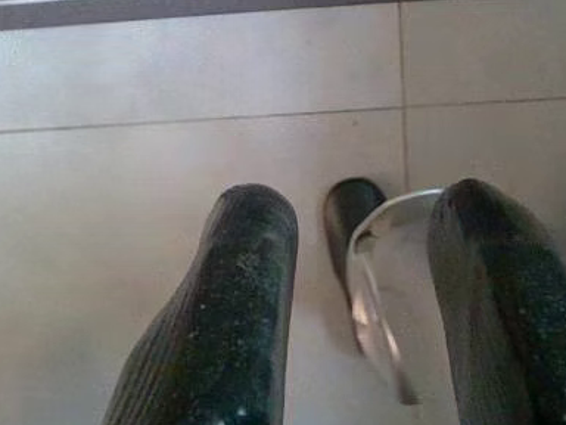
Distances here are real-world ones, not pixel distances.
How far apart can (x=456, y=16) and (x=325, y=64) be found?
0.451 ft

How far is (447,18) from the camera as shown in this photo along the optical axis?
56.3 centimetres

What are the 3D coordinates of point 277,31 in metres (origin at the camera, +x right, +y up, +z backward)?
(-0.005, 0.178, -0.574)

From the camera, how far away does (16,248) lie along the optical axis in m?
0.630

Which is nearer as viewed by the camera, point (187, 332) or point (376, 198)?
point (187, 332)

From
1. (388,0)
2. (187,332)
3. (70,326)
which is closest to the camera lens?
(187,332)

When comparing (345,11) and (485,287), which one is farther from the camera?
(345,11)

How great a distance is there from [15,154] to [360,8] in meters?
0.377

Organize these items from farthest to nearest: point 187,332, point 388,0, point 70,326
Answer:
point 70,326, point 388,0, point 187,332

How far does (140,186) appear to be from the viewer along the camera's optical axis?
611mm

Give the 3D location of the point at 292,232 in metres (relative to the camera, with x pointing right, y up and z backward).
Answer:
(0.001, -0.003, -0.088)

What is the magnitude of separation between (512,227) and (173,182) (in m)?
0.550

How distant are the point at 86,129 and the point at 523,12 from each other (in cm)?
45.2

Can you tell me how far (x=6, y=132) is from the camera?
609 millimetres

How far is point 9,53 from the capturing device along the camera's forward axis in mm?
593

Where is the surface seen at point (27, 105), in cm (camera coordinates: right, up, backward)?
(-25.6, 10.8, -60.2)

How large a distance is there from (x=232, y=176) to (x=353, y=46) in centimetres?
17.8

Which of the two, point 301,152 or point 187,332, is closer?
point 187,332

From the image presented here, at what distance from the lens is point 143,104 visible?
1.952 feet

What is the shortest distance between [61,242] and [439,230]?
1.932 ft

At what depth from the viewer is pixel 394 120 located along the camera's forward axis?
585 mm

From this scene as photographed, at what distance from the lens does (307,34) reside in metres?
0.573

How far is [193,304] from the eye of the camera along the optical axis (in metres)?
0.066
